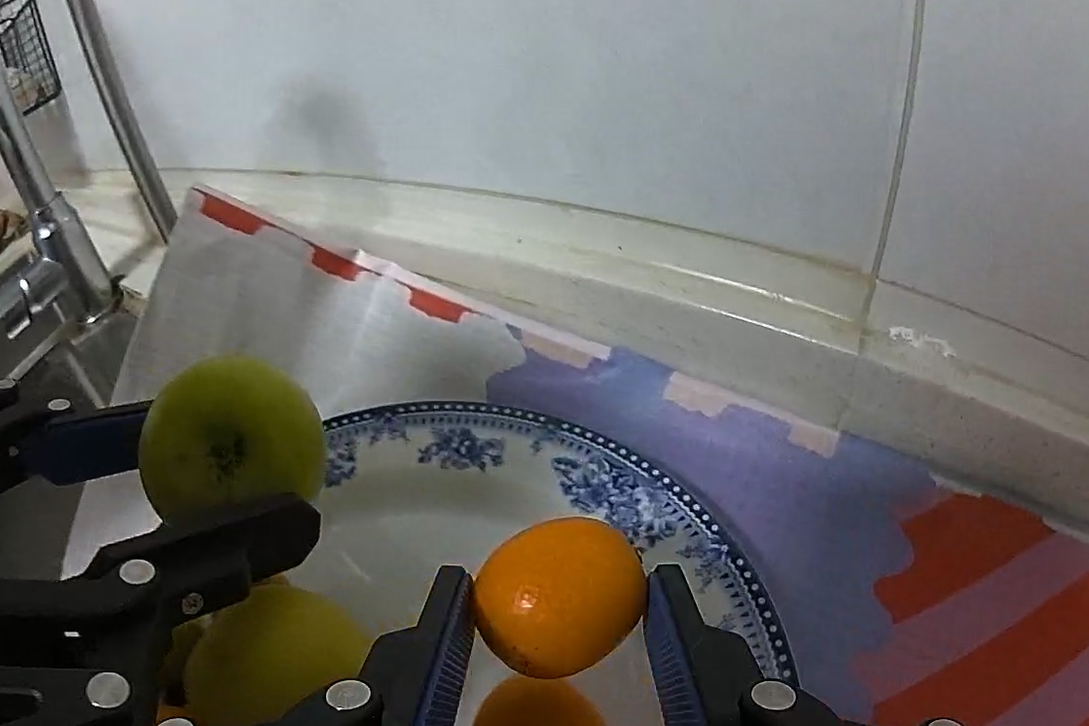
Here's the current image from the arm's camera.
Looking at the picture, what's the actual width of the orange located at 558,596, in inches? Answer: The orange located at 558,596 is approximately 1.3 inches in width.
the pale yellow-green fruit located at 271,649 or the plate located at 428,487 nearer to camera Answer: When the pale yellow-green fruit located at 271,649 and the plate located at 428,487 are compared by distance to the camera, the closer is the pale yellow-green fruit.
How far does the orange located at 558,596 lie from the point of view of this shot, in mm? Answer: The camera sees the orange located at 558,596 at a depth of 104 millimetres.
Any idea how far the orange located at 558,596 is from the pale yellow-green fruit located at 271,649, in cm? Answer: The straight-line distance between the orange located at 558,596 and the pale yellow-green fruit located at 271,649 is 7.0 centimetres.
